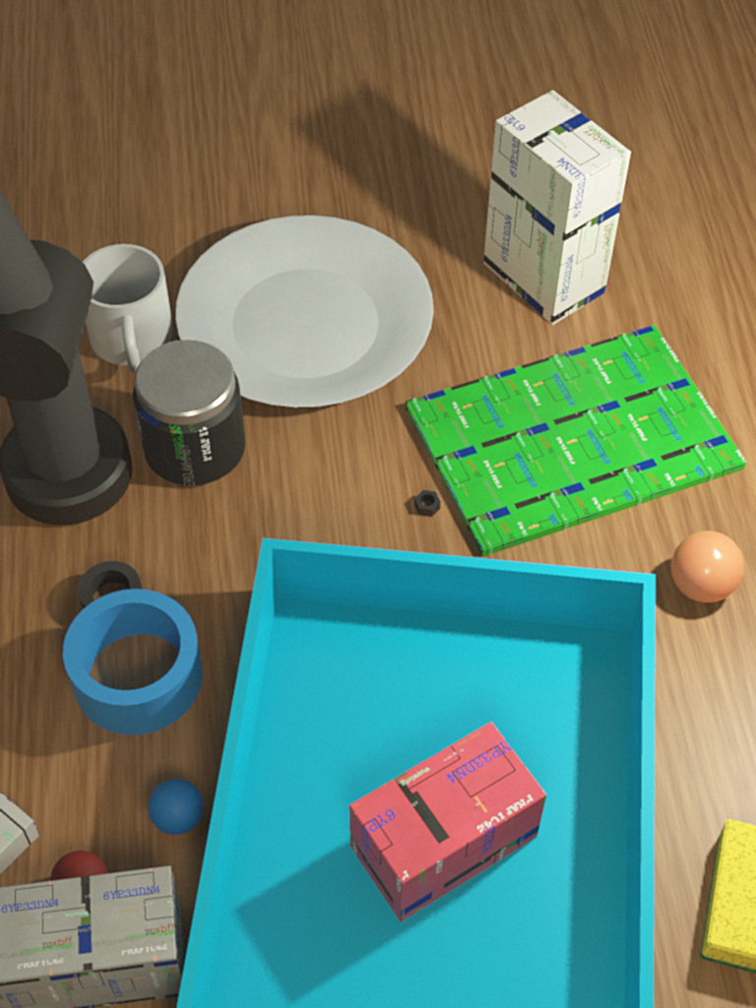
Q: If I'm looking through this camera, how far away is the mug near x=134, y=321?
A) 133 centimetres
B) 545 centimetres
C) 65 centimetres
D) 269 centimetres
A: A
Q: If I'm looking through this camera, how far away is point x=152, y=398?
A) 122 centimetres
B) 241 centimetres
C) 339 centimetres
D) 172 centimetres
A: A
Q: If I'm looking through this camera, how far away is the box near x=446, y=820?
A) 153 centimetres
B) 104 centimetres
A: B
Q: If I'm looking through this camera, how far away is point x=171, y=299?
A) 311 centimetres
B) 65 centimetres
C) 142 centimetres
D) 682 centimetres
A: C
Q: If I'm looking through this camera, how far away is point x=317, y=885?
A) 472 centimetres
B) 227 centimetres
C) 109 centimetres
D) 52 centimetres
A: C
